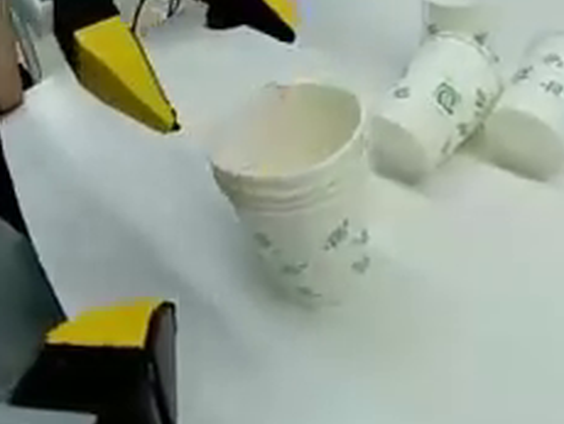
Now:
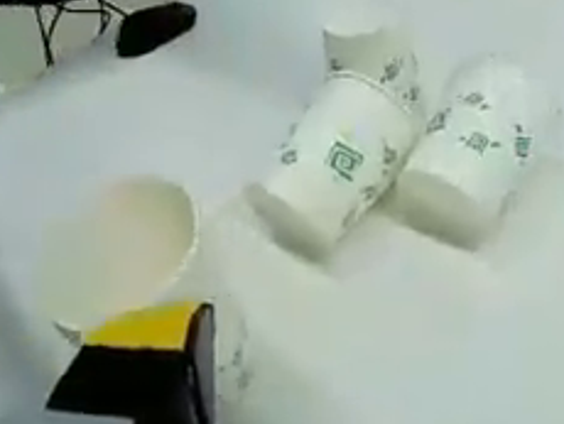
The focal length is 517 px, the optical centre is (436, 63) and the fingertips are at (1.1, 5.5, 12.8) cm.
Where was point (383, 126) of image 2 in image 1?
[477, 76]
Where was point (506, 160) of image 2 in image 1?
out of view
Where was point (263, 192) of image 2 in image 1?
[380, 119]
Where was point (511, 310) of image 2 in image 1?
out of view
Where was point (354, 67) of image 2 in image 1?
[453, 30]
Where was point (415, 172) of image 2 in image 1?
[504, 110]
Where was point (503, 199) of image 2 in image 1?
out of view
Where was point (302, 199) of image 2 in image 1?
[414, 126]
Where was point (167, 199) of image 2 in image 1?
[333, 99]
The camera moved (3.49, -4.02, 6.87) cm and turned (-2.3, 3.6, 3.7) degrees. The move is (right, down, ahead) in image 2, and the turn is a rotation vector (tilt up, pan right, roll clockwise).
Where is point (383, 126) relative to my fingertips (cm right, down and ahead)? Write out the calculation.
Match in image 1: (477, 76)
Lens distortion: small
With the camera's turn undone = (477, 76) rotated by (2.3, -3.6, -3.7) degrees = (445, 54)
Shift in y = 54 − 126 = -72 px
Pixels from centre = 54 − 63 = -9 px
Depth = (focal length × move down − pixels from centre × move ahead) ÷ shift = (517 × (-4.02) − (-9) × 6.87) ÷ (-72) = (-2078.34 − (-61.83)) ÷ (-72) = -2016.51 ÷ (-72) = 28.0 cm
Right of the camera = (x − centre x) × depth ÷ focal length = (383 − 436) × 28.0 ÷ 517 = -2.9 cm
Down from the camera = (y − centre y) × depth ÷ focal length = (126 − 63) × 28.0 ÷ 517 = 3.4 cm
Offset = (right, down, depth) − fingertips = (-2.9, 3.4, 28.0) − (1.1, 5.5, 12.8) = (-4.0, -2.1, 15.2) cm
If I closed now, would that point be between the fingertips? no
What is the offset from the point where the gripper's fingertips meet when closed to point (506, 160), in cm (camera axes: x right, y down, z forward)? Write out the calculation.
Match in image 1: out of view, so can't triangulate
Depth ≈ 25.8 cm
Right of the camera = (x − centre x) × depth ÷ focal length = (506 − 436) × 25.8 ÷ 517 = 3.5 cm
Down from the camera = (y − centre y) × depth ÷ focal length = (160 − 63) × 25.8 ÷ 517 = 4.8 cm
Offset = (right, down, depth) − fingertips = (3.5, 4.8, 25.8) − (1.1, 5.5, 12.8) = (2.4, -0.7, 13.0) cm
If I closed now, would that point be between the fingertips? no
